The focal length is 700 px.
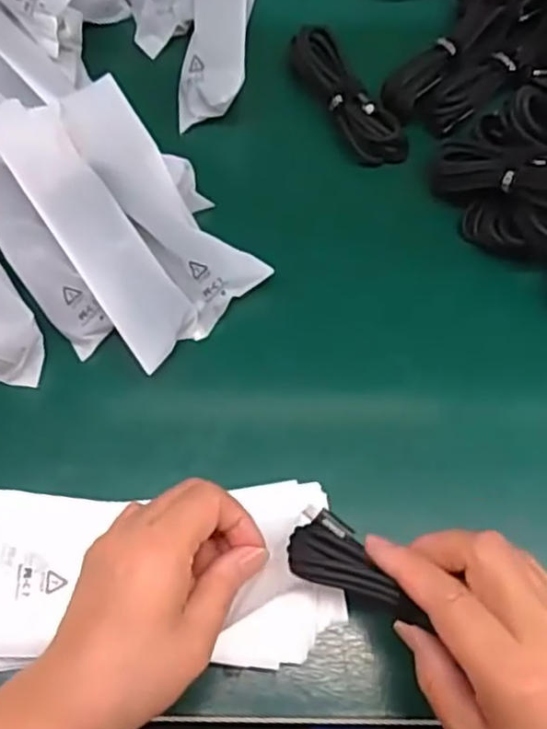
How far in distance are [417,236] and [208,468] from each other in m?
0.203

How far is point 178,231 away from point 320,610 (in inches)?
8.93

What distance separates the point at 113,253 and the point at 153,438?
4.25 inches

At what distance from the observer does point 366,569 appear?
0.307 metres

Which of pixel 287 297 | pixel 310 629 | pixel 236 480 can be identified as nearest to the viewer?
pixel 310 629

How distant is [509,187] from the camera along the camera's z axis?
0.417 meters

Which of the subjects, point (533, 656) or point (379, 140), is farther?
point (379, 140)

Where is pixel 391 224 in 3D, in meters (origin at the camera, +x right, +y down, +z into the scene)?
(0.076, -0.090, 0.464)

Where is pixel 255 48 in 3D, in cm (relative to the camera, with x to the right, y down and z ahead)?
(-1.3, -22.3, 51.3)

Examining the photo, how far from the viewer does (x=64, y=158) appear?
0.398m

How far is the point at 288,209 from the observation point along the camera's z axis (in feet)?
1.545

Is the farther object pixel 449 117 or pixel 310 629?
pixel 449 117

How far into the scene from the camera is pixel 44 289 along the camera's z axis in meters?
0.413

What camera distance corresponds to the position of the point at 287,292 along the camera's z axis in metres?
0.446

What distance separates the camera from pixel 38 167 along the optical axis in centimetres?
39.1

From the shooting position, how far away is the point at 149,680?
275 millimetres

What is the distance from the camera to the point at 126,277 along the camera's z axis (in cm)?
40.1

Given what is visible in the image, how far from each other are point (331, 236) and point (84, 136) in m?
0.165

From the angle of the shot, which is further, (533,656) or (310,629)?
(310,629)

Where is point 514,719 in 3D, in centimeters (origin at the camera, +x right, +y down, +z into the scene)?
(9.0, 13.3, 25.8)

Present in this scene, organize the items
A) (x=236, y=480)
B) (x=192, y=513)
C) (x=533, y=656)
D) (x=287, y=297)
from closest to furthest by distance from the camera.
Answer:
1. (x=533, y=656)
2. (x=192, y=513)
3. (x=236, y=480)
4. (x=287, y=297)

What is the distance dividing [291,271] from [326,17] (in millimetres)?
210

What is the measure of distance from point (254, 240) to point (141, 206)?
8.2 cm
